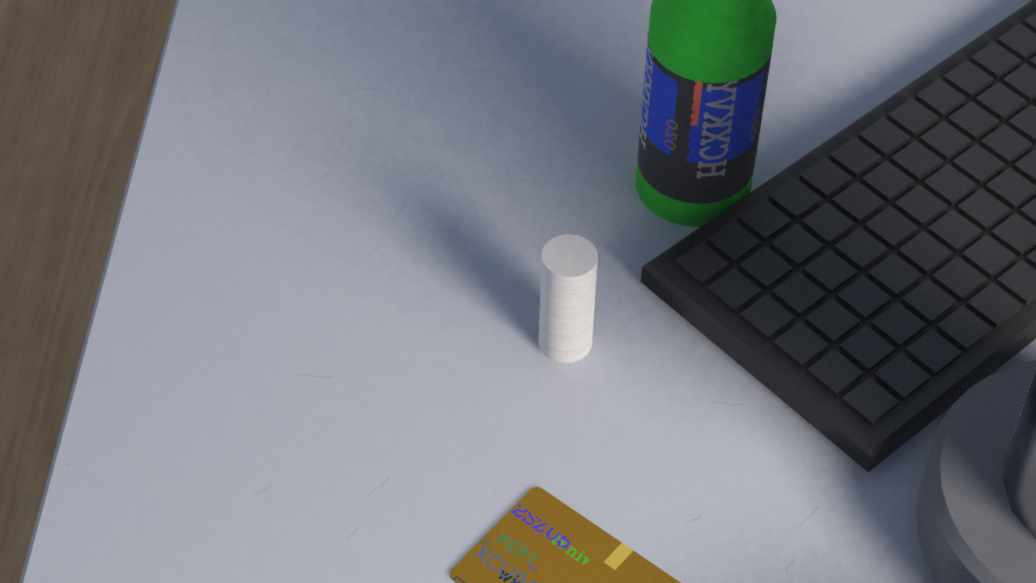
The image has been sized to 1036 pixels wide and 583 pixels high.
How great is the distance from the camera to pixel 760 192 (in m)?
0.881

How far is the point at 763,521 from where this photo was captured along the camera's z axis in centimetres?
78.8

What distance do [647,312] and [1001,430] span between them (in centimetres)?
15.9

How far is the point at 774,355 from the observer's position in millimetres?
823

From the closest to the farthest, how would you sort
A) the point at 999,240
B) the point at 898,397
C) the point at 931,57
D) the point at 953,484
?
the point at 953,484 → the point at 898,397 → the point at 999,240 → the point at 931,57

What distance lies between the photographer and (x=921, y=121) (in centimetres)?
90.7

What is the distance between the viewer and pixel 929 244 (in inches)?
33.82

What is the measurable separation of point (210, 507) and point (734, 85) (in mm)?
268

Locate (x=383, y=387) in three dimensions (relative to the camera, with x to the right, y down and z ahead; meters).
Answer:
(-0.055, 0.039, 0.827)

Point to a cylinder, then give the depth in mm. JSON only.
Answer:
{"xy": [567, 298], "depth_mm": 805}

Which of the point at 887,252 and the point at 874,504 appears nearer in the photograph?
the point at 874,504

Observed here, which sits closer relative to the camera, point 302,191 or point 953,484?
point 953,484

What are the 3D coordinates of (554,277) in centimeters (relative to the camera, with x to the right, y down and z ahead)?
(1.4, -0.6, 79.8)

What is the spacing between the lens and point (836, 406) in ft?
2.649

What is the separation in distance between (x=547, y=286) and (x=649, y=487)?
8.9 cm

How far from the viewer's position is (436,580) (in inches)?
30.27

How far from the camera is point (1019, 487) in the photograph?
29.13 inches
